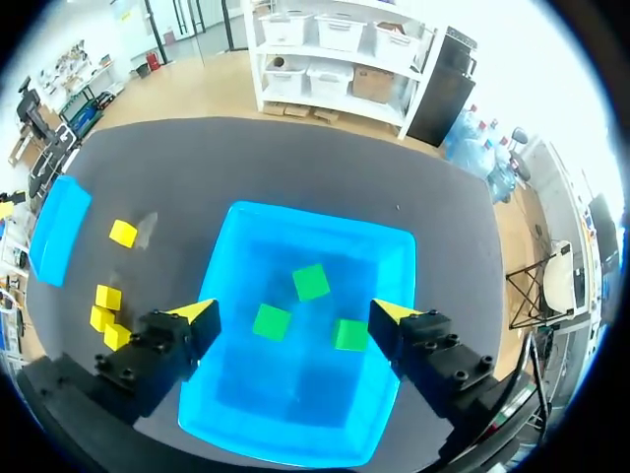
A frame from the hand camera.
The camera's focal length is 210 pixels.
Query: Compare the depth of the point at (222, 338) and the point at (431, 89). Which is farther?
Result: the point at (431, 89)
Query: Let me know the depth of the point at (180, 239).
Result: 24.3cm
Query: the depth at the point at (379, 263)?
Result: 21.9cm
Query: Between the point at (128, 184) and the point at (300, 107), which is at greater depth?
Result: the point at (300, 107)
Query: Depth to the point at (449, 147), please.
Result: 116.3cm
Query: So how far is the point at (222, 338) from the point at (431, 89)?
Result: 151.7cm
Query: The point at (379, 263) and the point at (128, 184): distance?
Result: 43.9cm
